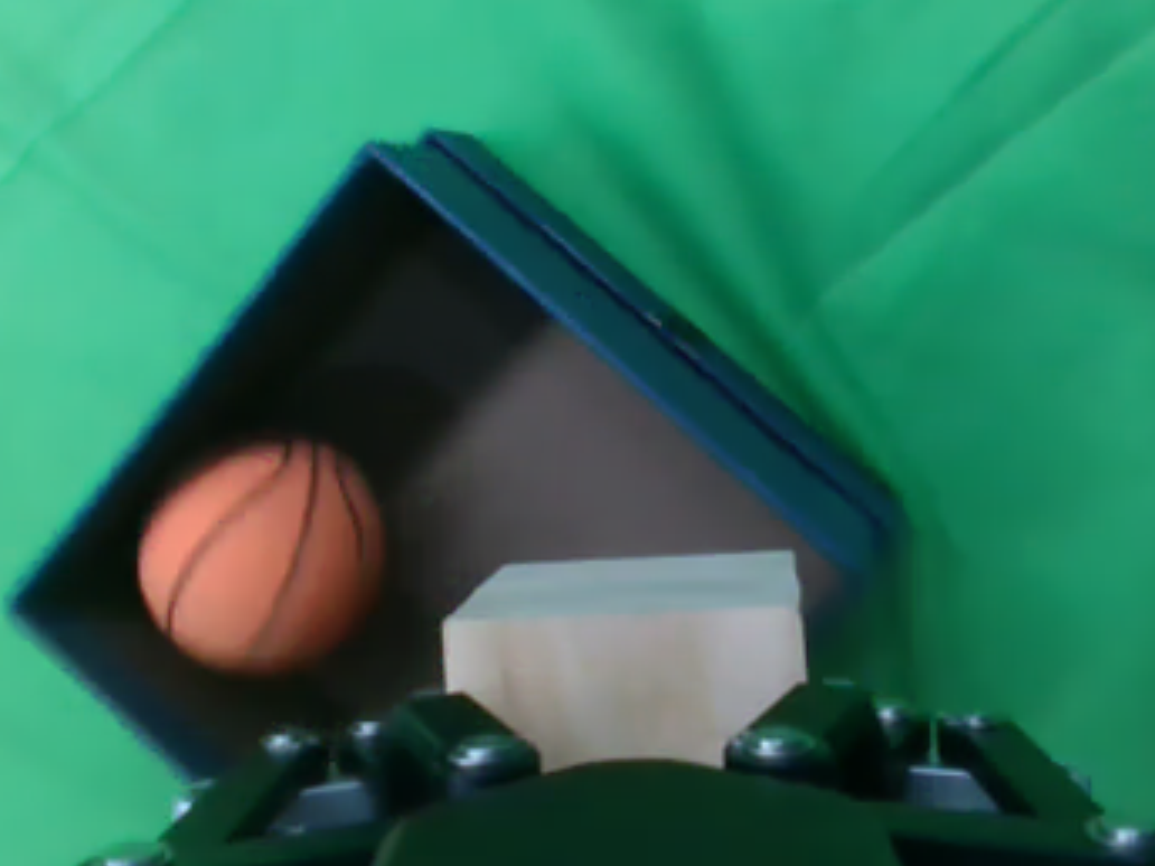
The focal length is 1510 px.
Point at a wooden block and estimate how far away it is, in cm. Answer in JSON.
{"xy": [629, 656], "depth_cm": 17.0}
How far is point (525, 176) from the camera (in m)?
0.407
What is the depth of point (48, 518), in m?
0.444
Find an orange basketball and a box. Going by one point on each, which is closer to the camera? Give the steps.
Orange basketball: pixel (263, 535), depth: about 36.6 cm
Box: pixel (441, 340), depth: about 41.2 cm
Comparison: 36.6 < 41.2
Answer: orange basketball
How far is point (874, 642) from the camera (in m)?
0.400
